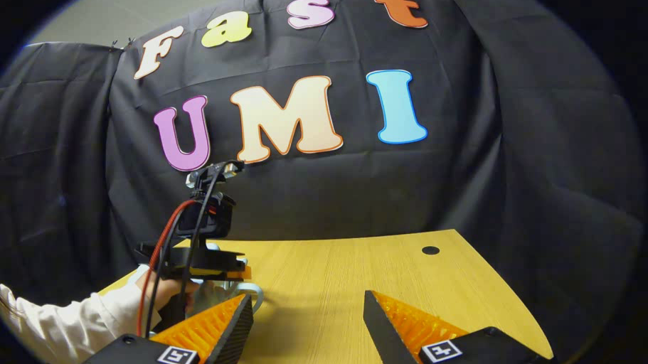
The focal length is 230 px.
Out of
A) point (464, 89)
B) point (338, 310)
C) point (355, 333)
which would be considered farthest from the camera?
point (464, 89)

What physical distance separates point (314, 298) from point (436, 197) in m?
0.56

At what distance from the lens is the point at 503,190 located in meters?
0.71

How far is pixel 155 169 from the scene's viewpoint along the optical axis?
795 mm

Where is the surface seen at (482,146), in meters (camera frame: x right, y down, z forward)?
(0.595, -0.166, 0.700)

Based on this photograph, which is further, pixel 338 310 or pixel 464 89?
pixel 464 89

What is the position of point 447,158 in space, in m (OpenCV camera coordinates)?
(0.434, -0.100, 0.721)

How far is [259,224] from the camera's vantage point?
2.671 ft

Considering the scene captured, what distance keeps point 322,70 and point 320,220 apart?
0.62 meters

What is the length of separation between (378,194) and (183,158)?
2.463ft

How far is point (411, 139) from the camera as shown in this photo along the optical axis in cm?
72.6

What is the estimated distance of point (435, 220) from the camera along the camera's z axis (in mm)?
762

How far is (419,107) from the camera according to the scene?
71.6cm

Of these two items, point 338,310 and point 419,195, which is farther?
point 419,195

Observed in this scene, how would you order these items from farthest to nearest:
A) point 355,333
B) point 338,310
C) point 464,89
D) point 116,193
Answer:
point 116,193 > point 464,89 > point 338,310 > point 355,333

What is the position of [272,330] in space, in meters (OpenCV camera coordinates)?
(-0.099, 0.339, 0.363)

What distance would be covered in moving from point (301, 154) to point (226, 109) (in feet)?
1.17

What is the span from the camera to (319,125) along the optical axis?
75.0cm

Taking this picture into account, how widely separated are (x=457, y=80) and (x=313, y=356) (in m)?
1.03

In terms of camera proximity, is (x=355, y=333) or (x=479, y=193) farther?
(x=479, y=193)

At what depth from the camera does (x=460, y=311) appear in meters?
0.34

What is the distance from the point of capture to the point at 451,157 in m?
0.72

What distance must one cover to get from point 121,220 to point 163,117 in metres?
0.68
